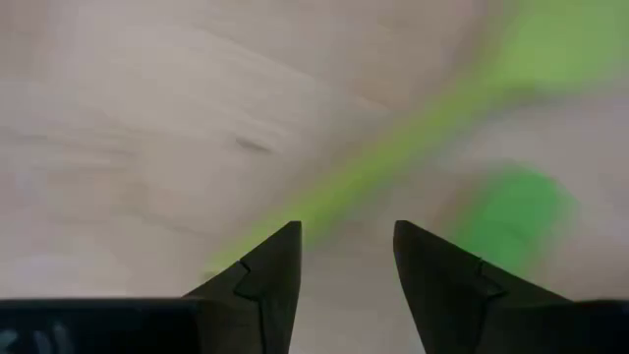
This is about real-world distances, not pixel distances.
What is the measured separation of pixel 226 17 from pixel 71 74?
0.075 meters

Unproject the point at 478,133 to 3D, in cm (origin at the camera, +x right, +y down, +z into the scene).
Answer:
(6.6, -1.9, 12.9)

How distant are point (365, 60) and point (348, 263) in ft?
0.284

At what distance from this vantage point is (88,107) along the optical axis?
0.142 meters

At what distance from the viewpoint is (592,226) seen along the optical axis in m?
0.130

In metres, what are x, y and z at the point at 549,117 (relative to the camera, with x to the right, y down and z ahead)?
(0.094, -0.025, 0.126)

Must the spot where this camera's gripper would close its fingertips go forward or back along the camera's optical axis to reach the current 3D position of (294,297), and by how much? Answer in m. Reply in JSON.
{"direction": "back", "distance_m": 0.020}

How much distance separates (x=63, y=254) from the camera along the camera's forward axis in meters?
0.153

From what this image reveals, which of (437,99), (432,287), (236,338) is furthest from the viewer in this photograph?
(437,99)

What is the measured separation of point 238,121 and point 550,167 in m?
0.131

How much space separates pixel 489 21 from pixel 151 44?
0.457 ft

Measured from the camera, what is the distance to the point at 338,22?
12.9 cm

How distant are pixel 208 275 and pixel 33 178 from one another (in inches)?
3.71

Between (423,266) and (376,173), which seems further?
(376,173)

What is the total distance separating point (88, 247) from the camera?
0.151m

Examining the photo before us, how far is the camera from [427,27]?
12.6cm

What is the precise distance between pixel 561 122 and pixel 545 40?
0.106ft

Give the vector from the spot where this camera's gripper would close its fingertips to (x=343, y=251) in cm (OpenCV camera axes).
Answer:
(0.2, 1.3, 3.2)

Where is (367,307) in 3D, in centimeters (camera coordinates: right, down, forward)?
(2.3, 5.8, 14.4)

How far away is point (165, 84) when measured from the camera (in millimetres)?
138

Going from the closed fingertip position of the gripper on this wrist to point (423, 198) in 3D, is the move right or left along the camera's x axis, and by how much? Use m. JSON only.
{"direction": "right", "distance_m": 0.035}

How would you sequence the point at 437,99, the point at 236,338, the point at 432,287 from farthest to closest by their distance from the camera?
1. the point at 437,99
2. the point at 432,287
3. the point at 236,338

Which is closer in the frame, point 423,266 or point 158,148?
point 423,266

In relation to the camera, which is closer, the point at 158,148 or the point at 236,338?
the point at 236,338

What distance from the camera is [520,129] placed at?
12.8 centimetres

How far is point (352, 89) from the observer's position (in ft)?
0.432

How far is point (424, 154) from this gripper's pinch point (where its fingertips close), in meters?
0.051
